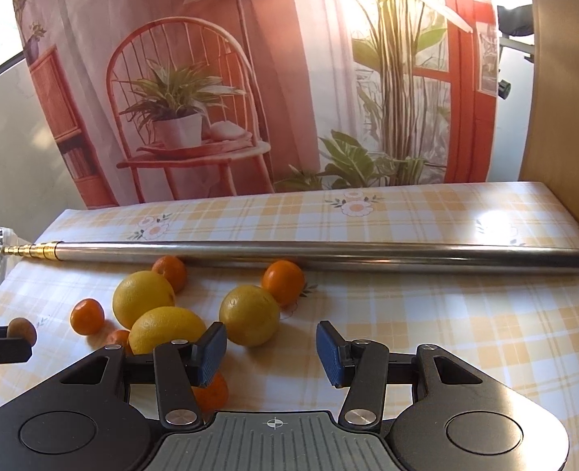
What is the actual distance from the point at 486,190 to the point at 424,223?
0.471 feet

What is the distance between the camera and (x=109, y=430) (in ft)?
0.142

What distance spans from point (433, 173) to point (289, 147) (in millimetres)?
323

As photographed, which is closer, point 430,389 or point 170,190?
point 430,389

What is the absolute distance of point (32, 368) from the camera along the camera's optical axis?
8.75 inches

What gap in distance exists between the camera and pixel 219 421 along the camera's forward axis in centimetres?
5.5

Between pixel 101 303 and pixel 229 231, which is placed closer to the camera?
pixel 101 303

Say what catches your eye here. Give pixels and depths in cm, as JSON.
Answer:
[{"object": "checked tablecloth", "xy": [469, 318], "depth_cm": 21.4}, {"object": "brown fruit", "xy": [23, 329], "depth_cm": 15.3}, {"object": "lemon", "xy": [250, 315], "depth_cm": 21.1}]

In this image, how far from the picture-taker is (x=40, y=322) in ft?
0.908

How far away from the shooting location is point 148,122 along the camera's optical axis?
68.1cm

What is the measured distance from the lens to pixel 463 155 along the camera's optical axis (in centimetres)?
54.8

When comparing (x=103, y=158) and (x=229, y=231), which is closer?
(x=229, y=231)

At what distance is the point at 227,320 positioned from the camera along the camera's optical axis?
0.702ft

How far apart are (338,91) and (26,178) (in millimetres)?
1227

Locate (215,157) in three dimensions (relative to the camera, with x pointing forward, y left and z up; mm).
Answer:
(713, 178, 192)

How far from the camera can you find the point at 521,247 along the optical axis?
8.99 inches

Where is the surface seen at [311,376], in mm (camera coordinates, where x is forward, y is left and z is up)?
(204, -17, -101)

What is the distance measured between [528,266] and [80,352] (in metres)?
0.451
